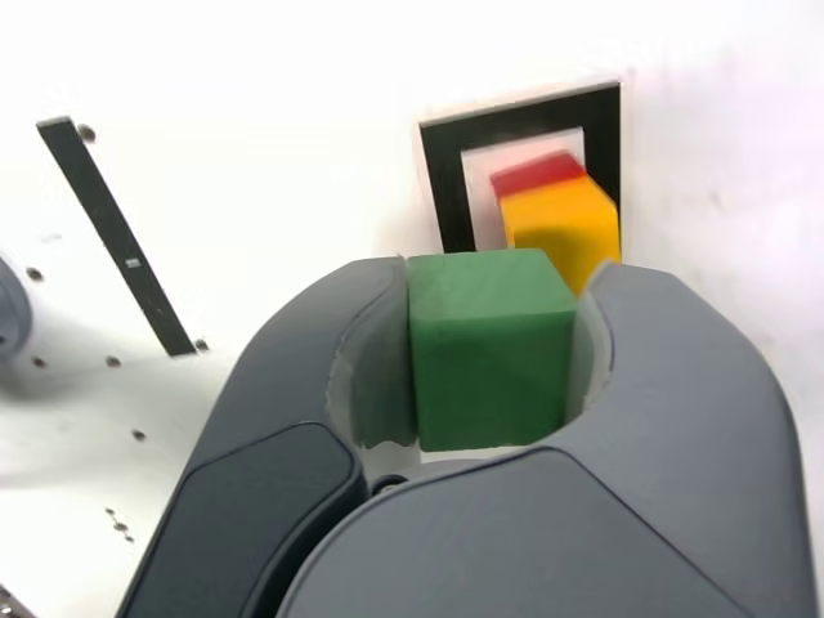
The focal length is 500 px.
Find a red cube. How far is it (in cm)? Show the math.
Position in the image: (533, 173)
Endpoints: (492, 185), (578, 161)
Apparent size = √((578 - 492)² + (185 - 161)²) = 89 px
True size ≈ 4.2 cm
Depth = focal length · true size / apparent size = 500 · 4.2 / 89 = 23.6 cm
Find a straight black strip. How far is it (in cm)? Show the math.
Position in the image: (113, 233)
Endpoints: (52, 120), (185, 352)
Apparent size = √((185 - 52)² + (352 - 120)²) = 267 px
True size ≈ 14.6 cm
Depth = focal length · true size / apparent size = 500 · 14.6 / 267 = 27.3 cm
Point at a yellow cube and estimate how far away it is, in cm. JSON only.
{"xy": [565, 223], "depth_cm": 18.4}
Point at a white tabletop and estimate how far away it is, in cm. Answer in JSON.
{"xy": [285, 168], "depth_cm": 26.0}
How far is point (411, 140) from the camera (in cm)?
25.1
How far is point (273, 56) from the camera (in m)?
0.233
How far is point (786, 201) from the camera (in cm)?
26.0
